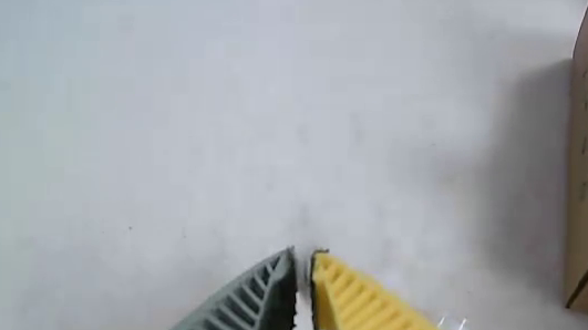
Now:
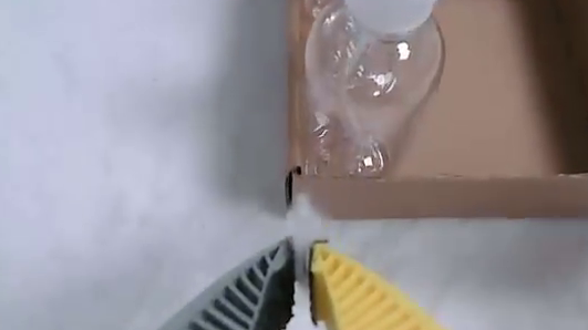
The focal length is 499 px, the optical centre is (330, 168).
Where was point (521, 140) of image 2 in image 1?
out of view
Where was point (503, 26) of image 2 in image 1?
out of view
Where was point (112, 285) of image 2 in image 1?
hidden
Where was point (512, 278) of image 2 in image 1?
out of view
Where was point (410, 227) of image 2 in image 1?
out of view
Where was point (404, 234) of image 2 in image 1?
out of view
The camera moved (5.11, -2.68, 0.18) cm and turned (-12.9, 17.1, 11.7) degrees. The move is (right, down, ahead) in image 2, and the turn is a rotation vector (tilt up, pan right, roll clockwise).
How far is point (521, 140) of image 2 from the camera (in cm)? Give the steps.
Match in image 1: out of view, so can't triangulate
Depth by eye ≈ 23.9 cm
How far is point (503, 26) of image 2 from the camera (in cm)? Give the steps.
Match in image 1: out of view, so can't triangulate
Depth by eye ≈ 26.6 cm
